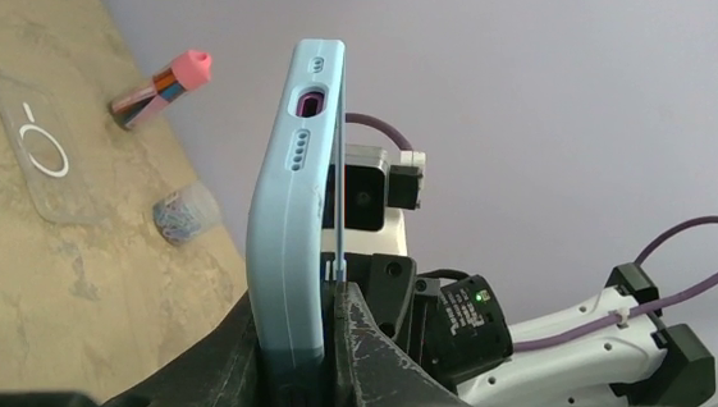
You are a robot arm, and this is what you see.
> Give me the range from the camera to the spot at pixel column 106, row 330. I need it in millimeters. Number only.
443
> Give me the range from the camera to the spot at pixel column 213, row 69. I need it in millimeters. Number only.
811
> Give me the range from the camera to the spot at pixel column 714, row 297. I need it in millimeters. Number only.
750
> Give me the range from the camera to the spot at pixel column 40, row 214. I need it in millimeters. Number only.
437
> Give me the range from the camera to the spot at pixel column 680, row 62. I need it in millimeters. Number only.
731
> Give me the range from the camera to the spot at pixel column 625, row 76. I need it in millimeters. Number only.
741
